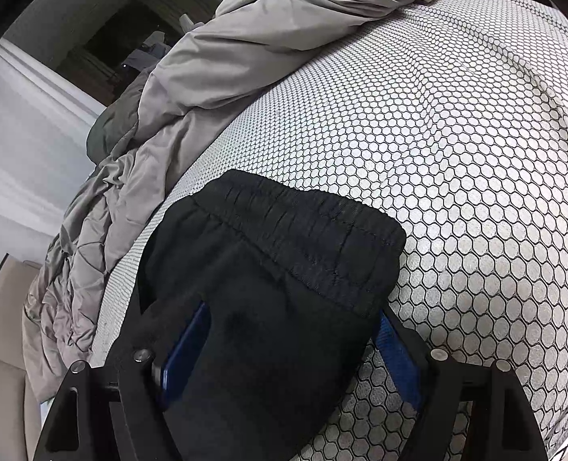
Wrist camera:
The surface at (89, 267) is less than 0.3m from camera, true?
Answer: No
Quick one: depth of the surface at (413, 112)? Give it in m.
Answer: 0.171m
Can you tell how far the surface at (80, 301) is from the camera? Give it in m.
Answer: 0.496m
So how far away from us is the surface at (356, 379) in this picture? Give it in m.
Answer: 0.116m
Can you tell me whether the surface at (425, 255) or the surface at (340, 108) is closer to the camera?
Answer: The surface at (425, 255)
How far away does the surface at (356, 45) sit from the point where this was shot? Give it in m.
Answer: 0.285m
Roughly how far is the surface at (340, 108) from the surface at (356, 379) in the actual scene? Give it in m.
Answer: 0.243m
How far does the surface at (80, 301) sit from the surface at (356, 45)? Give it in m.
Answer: 0.858m
